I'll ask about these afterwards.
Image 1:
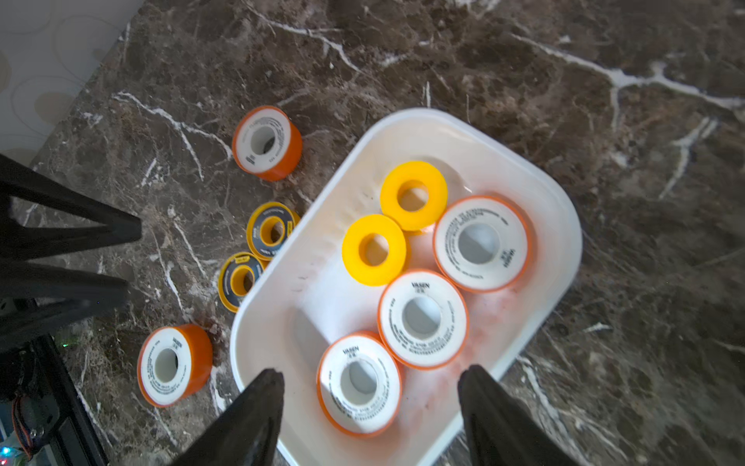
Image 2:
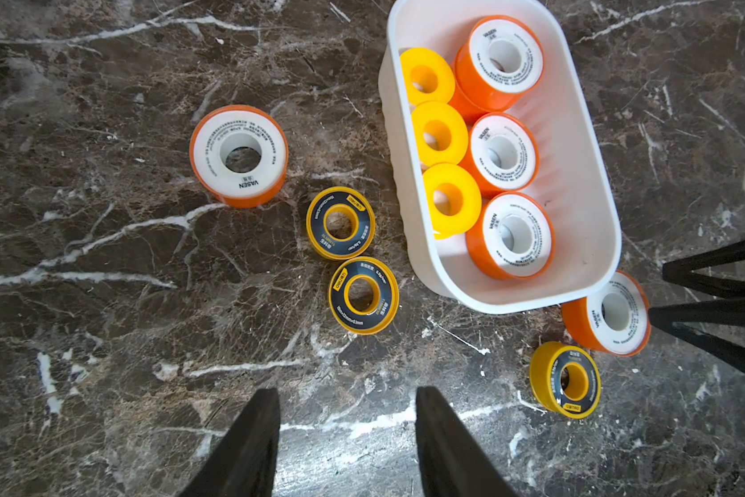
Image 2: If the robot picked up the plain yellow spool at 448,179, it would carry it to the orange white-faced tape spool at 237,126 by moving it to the left in the frame.
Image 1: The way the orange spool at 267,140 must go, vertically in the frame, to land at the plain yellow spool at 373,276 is down.
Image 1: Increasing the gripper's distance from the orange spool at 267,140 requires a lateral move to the right.
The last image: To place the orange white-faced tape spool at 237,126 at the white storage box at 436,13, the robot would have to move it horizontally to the right in the image.
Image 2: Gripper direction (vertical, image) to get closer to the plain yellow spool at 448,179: up.
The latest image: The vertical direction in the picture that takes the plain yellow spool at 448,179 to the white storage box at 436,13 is up.
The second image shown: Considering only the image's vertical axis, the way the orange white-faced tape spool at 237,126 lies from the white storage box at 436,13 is down.
